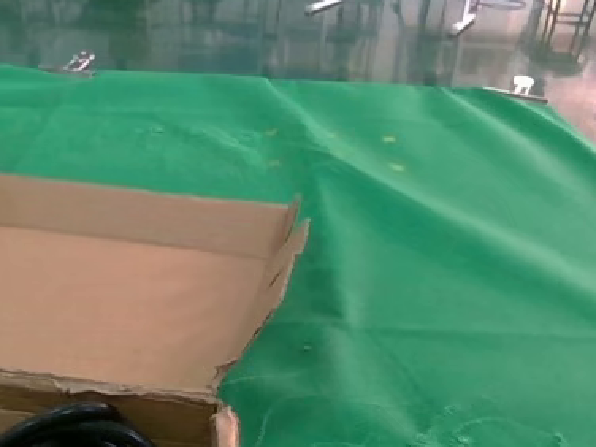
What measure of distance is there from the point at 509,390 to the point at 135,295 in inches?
8.10

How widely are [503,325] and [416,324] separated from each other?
0.166 ft

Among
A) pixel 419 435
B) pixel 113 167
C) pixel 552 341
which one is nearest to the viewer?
pixel 419 435

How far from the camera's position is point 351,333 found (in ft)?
1.176

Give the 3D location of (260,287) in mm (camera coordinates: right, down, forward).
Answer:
(-22, 37, 360)

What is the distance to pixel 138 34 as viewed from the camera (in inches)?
126.43

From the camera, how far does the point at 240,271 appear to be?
1.271 ft

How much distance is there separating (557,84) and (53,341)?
2851mm

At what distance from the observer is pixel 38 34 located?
3.170 metres

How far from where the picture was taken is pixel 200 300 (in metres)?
0.347

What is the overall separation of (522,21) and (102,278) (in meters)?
3.551

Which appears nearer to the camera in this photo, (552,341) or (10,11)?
(552,341)

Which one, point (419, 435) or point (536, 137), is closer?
point (419, 435)

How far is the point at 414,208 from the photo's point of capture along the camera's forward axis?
48.7 cm

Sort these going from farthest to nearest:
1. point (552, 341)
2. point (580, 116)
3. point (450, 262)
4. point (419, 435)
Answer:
1. point (580, 116)
2. point (450, 262)
3. point (552, 341)
4. point (419, 435)

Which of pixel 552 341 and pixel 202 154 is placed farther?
pixel 202 154

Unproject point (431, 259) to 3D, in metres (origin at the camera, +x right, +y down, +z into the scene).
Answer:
(0.089, 0.024, 0.428)

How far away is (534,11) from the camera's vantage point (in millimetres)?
3636

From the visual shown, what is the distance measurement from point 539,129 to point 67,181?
0.443 metres

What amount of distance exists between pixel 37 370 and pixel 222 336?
9.0cm

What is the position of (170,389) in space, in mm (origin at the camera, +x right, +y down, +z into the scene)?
(-54, 70, 258)

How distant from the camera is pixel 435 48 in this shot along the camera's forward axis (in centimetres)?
307.9

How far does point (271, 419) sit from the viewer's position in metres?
0.299
